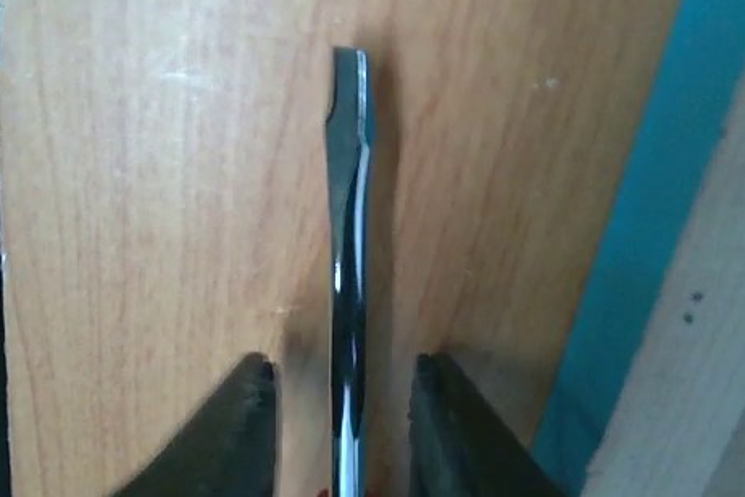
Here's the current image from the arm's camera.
Distance of the screwdriver at 347,229 from the lens? A rough figure will do. 9 cm
